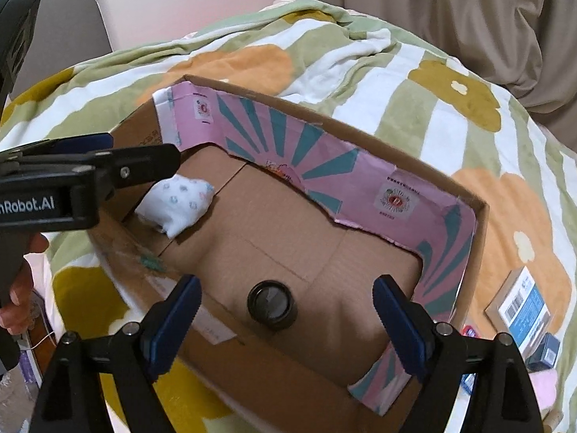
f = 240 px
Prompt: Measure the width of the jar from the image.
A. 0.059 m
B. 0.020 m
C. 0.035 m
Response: C

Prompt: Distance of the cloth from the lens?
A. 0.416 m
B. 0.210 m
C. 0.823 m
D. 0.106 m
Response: B

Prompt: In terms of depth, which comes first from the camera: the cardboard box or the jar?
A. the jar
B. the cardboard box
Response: B

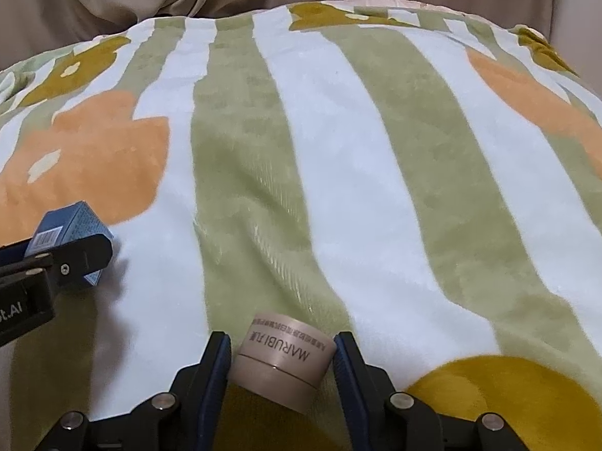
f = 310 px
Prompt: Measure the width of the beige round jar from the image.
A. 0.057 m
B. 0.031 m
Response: B

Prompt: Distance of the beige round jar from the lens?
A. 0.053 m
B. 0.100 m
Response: B

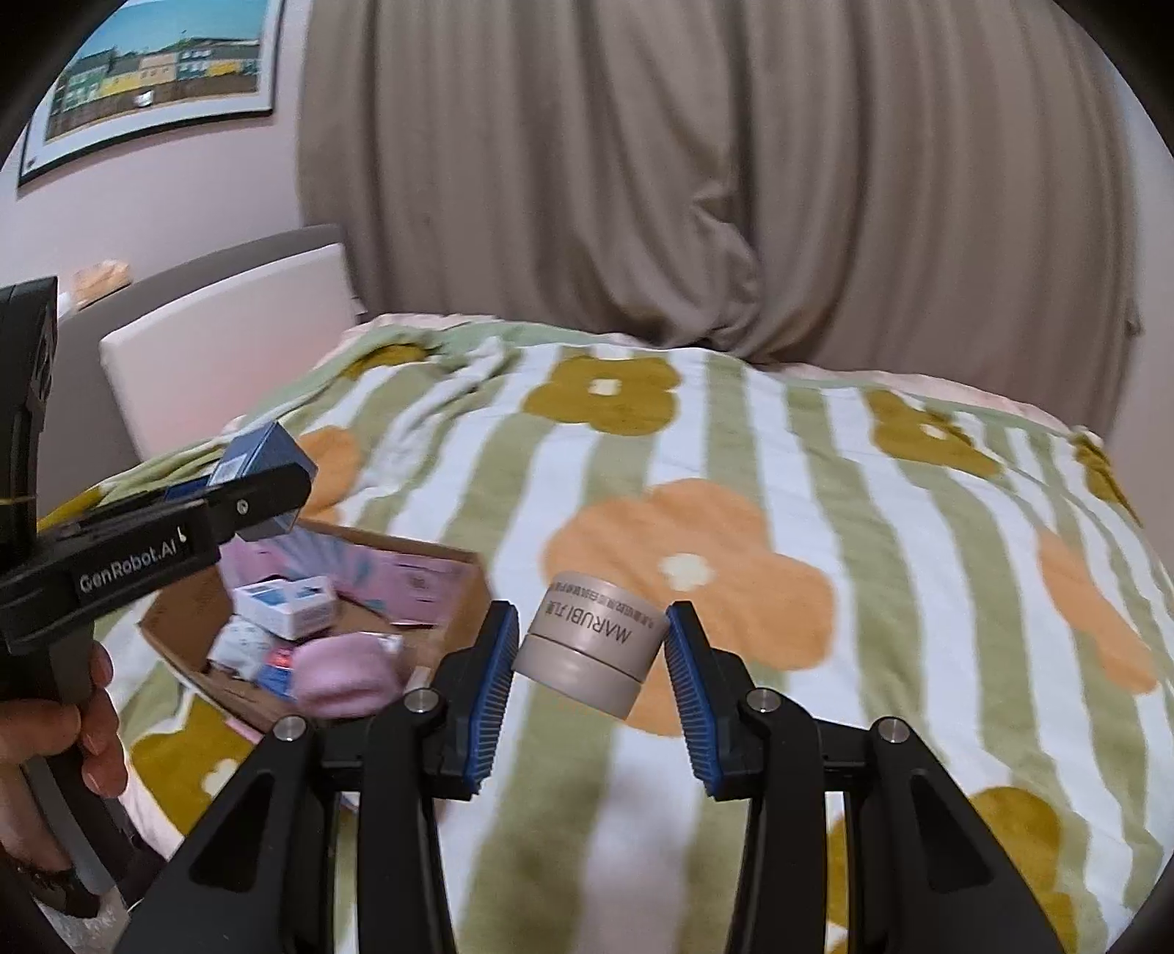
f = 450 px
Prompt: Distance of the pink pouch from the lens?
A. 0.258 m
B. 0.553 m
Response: A

